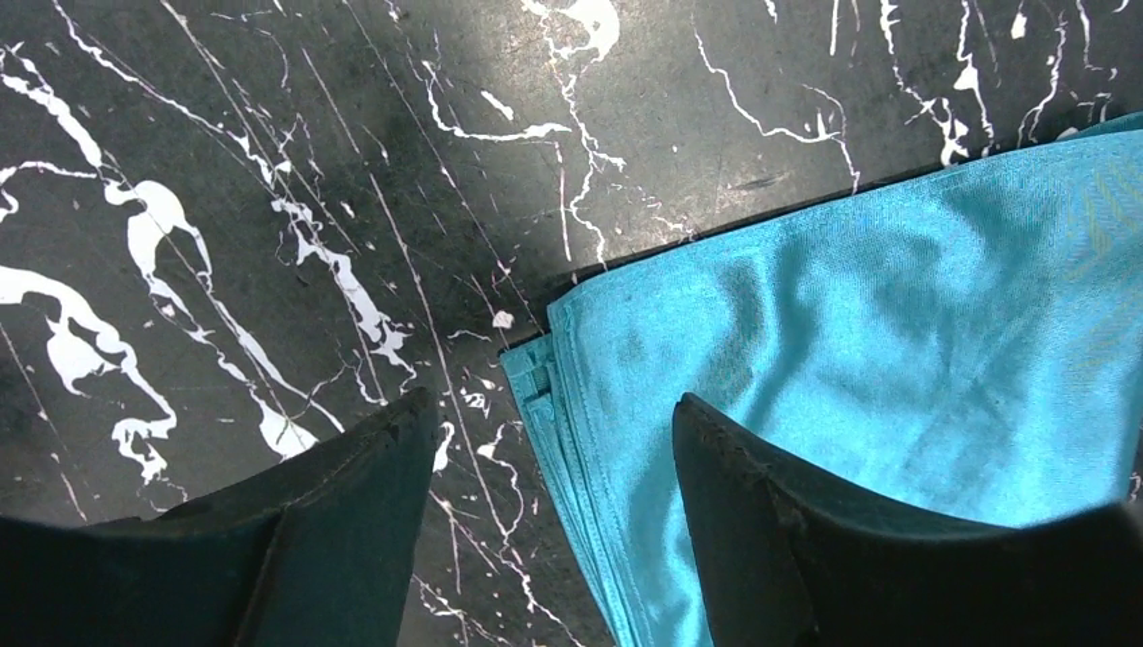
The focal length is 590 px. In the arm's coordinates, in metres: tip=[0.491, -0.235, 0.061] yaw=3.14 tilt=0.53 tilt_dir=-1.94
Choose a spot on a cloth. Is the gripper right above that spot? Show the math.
Cloth: at (902, 324)
Going straight down, the gripper lands at: (524, 332)
Offset right in the picture ~ 0.141 m
Offset up in the picture ~ -0.006 m
Picture right, in the arm's axes = (cos(yaw), sin(yaw)) = (cos(3.14), sin(3.14)) = (-1.000, 0.002)
Picture up, in the arm's axes = (-sin(yaw), cos(yaw)) = (-0.002, -1.000)
Move = offset right * picture right + offset up * picture up = 0.141 * (-1.000, 0.002) + (-0.006) * (-0.002, -1.000) = (-0.141, 0.006) m
New position = tip + move = (0.491, -0.235) + (-0.141, 0.006) = (0.350, -0.229) m
Distance to move = sqrt((-0.141)**2 + 0.006**2) = 0.141 m
Lined up (within 0.02 m)? 0.141 >= 0.02, so no
